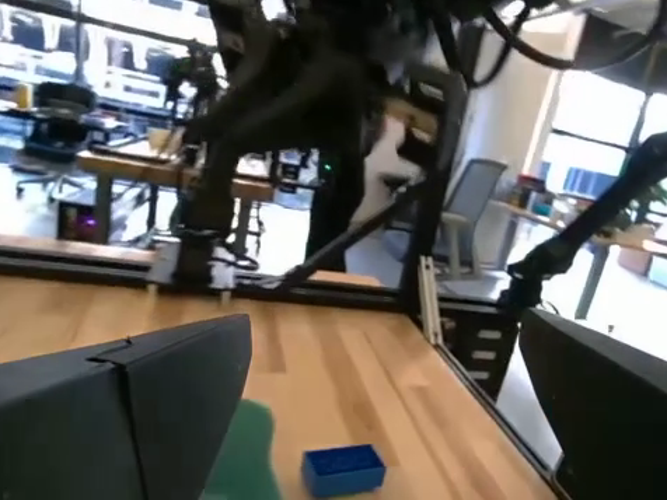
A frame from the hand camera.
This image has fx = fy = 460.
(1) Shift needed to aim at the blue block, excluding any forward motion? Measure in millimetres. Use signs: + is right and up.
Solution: (-11, -248)
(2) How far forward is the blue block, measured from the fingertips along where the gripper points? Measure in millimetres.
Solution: 198
